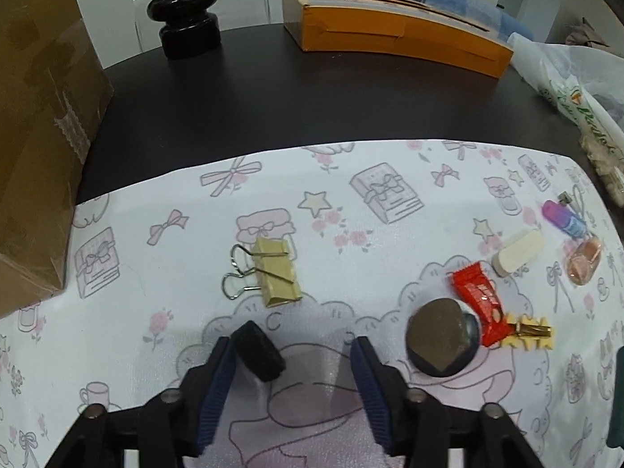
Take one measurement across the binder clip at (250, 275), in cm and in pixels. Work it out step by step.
Actual span ≈ 3.8 cm
Opposite edges: (221, 283), (293, 265)
Apparent span = √((293 - 221)² + (283 - 265)²) = 74 px
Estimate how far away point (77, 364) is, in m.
0.12
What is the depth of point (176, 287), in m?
0.14
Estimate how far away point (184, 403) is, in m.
0.07
